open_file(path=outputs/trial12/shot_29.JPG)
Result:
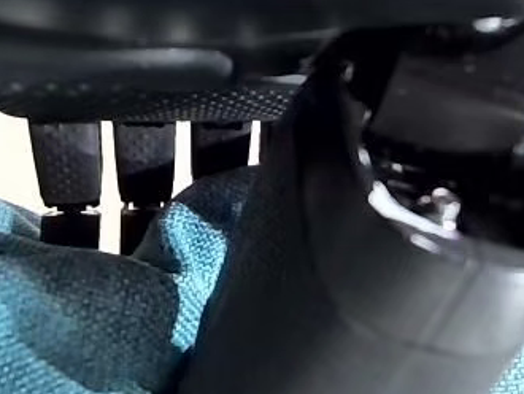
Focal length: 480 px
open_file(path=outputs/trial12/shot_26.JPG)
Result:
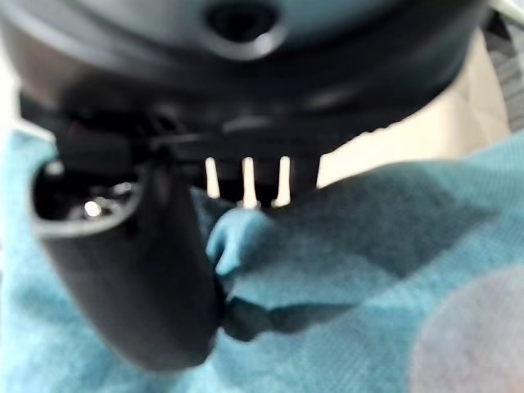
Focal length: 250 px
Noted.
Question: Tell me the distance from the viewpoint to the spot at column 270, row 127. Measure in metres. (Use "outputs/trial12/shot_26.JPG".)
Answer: 0.062 metres

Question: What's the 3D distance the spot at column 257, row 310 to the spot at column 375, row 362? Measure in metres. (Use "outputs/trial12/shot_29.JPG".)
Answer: 0.019 metres

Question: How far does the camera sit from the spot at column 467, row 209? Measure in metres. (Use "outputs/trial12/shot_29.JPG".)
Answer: 0.068 metres

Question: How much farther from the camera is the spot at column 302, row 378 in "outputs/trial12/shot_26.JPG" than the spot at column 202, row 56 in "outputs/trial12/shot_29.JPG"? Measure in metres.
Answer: 0.028 metres

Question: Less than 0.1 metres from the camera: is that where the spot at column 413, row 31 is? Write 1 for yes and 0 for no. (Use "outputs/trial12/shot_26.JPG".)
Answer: 1

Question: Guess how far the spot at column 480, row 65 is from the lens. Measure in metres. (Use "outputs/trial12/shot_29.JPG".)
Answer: 0.068 metres

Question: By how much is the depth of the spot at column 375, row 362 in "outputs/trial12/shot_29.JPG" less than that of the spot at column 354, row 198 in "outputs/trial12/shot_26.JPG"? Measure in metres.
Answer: 0.029 metres

